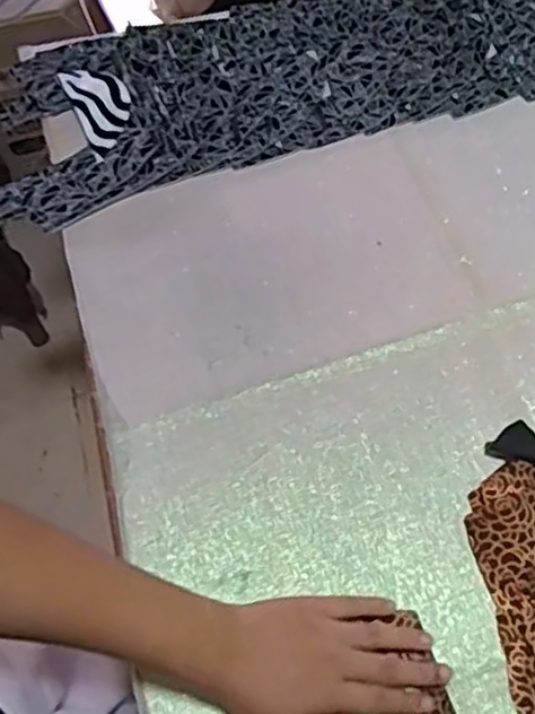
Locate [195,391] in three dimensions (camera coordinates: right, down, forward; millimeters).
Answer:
(-54, 26, 631)

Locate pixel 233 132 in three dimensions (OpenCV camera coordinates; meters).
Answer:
(-0.030, -0.221, 0.738)

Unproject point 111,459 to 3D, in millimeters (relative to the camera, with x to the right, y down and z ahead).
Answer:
(-114, 76, 610)

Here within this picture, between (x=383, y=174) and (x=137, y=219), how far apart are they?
23.2 centimetres

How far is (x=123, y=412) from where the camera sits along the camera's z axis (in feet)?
2.05

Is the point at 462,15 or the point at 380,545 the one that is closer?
the point at 380,545

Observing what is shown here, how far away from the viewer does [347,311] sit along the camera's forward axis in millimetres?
647

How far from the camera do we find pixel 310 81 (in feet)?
2.49

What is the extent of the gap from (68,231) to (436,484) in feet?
1.31

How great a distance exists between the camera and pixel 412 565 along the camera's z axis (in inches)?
21.52

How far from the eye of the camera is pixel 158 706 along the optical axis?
53.2 centimetres

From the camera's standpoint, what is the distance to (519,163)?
0.69 meters

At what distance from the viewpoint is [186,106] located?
2.461 feet

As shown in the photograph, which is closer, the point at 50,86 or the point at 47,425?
the point at 50,86

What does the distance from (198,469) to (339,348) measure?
5.88 inches

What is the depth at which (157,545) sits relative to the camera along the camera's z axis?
0.57m

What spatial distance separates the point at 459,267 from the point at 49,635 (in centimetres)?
42.7

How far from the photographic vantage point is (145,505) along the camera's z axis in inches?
23.31

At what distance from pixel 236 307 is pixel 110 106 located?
248 millimetres

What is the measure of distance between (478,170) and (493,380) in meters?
0.22

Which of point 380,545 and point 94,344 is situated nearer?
point 380,545

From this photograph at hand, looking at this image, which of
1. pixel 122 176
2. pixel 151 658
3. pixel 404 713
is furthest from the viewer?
pixel 122 176

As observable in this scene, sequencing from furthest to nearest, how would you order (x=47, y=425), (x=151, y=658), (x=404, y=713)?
(x=47, y=425), (x=404, y=713), (x=151, y=658)
